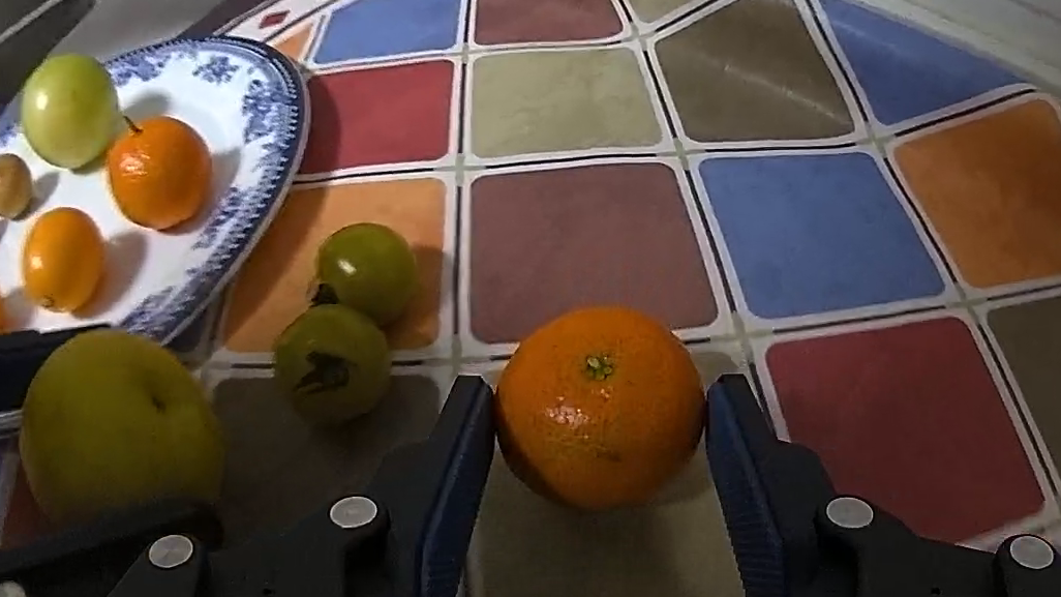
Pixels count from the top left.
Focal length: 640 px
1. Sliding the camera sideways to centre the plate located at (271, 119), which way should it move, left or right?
left
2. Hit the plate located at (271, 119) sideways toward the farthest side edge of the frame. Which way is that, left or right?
right
